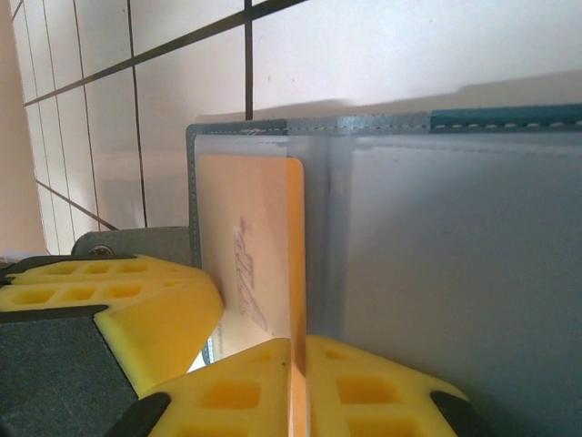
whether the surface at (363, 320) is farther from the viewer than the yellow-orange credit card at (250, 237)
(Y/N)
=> N
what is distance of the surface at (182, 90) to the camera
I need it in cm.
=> 14.6cm
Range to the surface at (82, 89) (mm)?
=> 256mm
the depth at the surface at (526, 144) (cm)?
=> 5.4cm
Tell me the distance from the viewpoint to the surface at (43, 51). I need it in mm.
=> 338mm
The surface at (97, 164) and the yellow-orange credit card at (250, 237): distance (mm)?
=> 201mm
